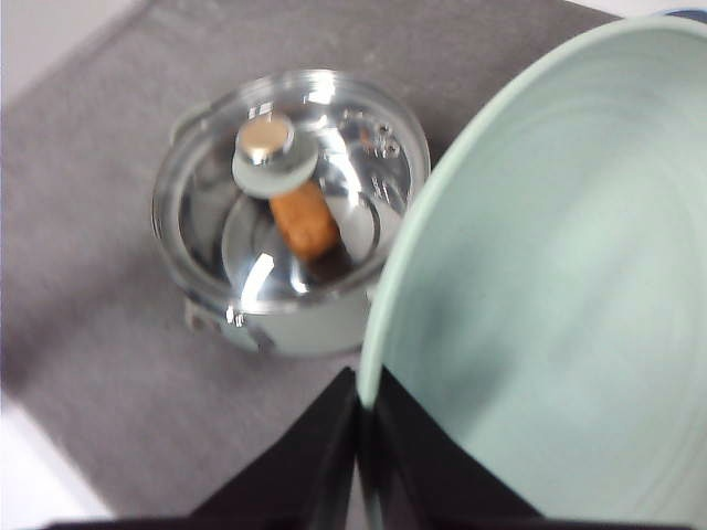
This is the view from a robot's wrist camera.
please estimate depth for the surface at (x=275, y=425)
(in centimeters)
approx. 46.4 cm
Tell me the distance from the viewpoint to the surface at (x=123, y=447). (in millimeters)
approx. 476 mm
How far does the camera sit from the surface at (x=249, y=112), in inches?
approx. 18.5 in
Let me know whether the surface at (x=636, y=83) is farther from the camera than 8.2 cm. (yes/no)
yes
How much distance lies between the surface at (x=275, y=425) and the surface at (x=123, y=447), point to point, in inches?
approx. 5.9 in
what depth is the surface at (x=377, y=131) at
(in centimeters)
approx. 44.3 cm
